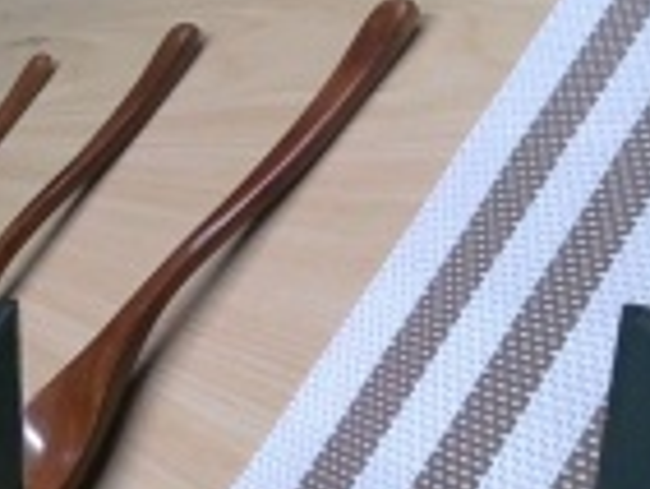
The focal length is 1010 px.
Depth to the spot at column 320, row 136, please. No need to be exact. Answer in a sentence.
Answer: The z-distance from the camera to the spot at column 320, row 136 is 242 millimetres.
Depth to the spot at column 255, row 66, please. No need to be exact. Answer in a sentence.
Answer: The z-distance from the camera to the spot at column 255, row 66 is 297 millimetres.
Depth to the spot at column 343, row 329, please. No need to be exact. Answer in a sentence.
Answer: The z-distance from the camera to the spot at column 343, row 329 is 197 millimetres.
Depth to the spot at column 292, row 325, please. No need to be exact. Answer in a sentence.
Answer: The z-distance from the camera to the spot at column 292, row 325 is 208 millimetres.
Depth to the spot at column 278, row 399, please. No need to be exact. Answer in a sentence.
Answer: The z-distance from the camera to the spot at column 278, row 399 is 195 millimetres.
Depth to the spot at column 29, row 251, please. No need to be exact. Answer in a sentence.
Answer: The z-distance from the camera to the spot at column 29, row 251 is 311 millimetres.
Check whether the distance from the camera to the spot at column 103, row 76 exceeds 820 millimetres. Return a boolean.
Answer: false
